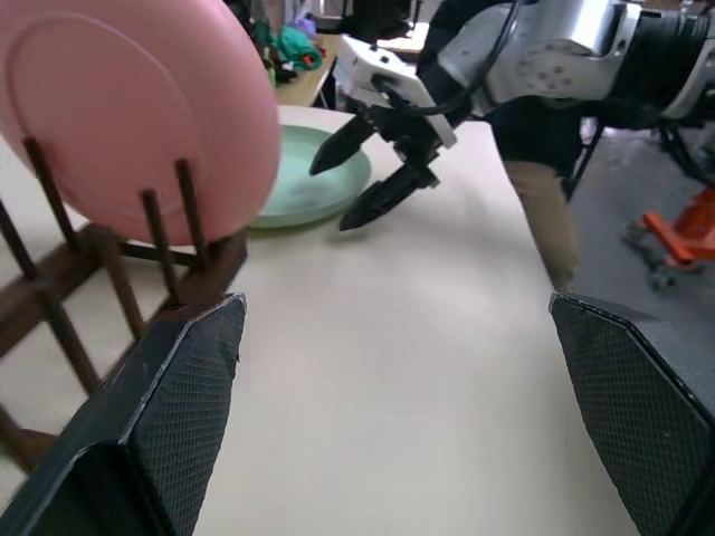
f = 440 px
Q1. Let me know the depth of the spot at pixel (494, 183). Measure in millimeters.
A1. 460 millimeters

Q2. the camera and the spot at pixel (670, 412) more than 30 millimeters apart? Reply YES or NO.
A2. YES

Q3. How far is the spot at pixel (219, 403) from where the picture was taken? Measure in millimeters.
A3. 84 millimeters

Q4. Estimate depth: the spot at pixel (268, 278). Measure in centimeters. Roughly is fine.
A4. 32 centimeters

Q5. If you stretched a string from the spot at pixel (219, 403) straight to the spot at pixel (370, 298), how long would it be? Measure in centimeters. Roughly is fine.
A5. 23 centimeters

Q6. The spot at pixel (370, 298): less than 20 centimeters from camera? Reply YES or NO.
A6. NO

